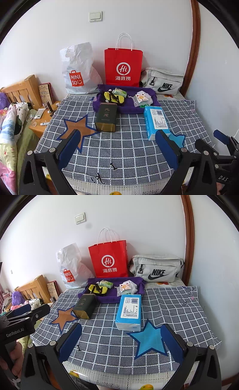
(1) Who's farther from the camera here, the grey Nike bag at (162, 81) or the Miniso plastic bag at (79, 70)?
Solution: grey Nike bag
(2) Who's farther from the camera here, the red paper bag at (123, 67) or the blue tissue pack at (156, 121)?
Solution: red paper bag
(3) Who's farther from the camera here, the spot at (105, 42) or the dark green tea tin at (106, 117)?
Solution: spot at (105, 42)
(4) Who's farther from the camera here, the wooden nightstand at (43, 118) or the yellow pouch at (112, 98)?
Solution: wooden nightstand
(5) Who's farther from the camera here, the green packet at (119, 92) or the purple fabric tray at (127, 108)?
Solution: green packet
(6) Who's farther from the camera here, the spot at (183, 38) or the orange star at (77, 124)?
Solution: spot at (183, 38)
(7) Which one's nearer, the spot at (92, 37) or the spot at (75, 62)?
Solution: spot at (75, 62)
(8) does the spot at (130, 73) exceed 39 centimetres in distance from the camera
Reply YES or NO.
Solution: YES
